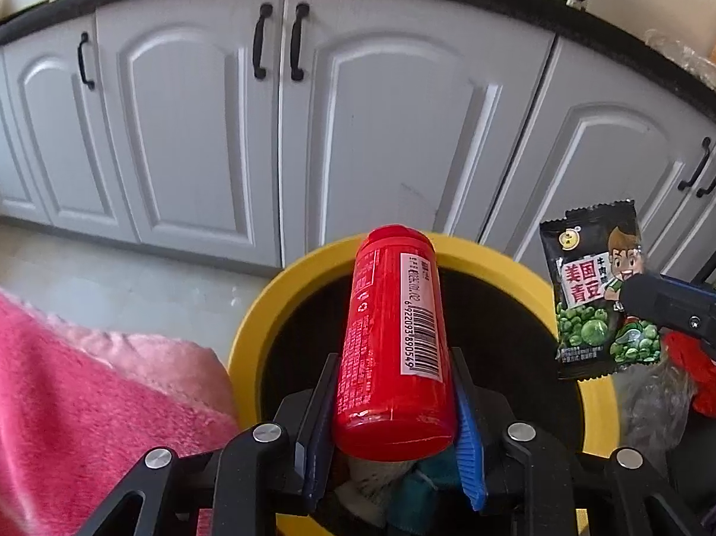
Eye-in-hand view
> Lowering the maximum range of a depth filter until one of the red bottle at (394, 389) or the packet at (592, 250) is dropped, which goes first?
the packet
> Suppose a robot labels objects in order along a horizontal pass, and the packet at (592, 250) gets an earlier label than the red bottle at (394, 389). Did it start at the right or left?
right
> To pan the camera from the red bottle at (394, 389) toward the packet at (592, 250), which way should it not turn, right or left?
left
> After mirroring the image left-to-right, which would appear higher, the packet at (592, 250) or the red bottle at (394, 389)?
the packet
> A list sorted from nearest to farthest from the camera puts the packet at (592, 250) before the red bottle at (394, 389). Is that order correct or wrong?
wrong
